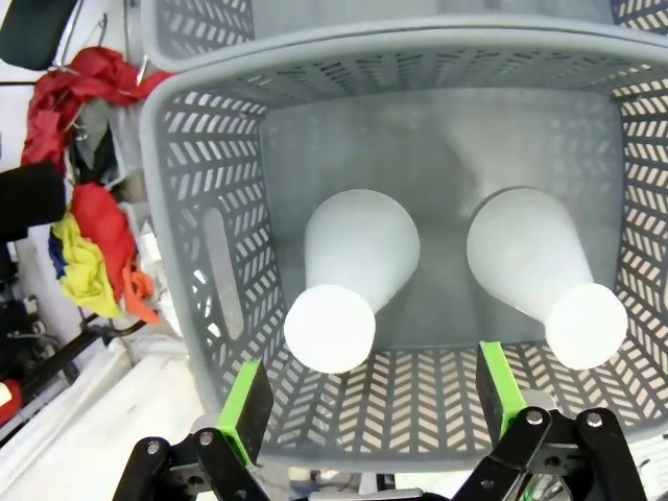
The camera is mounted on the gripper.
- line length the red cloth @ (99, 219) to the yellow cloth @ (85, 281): 23.0 cm
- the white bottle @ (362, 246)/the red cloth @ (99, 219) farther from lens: the red cloth
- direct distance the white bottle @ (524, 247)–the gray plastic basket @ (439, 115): 11.1 cm
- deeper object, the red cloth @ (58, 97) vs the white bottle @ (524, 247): the red cloth
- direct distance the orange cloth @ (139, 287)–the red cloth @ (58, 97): 75.8 cm
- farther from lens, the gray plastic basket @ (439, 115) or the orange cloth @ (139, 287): the orange cloth
